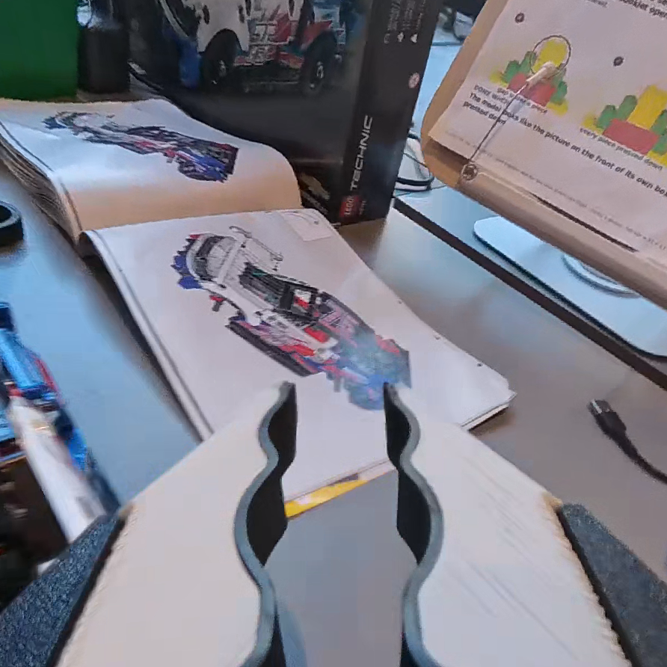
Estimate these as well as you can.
what depth is pixel (213, 359) at
Use mm. Just the number.
369

Are the camera and pixel (43, 650) separated by more than 200 millimetres? (yes/no)
No

Which of pixel (440, 192) and pixel (554, 194) is the camera farther from?
pixel (440, 192)

Is pixel (12, 226) more than 200 millimetres from where the picture was taken? (yes/no)
Yes

Pixel (375, 226): less than 300 millimetres from camera? (yes/no)
No

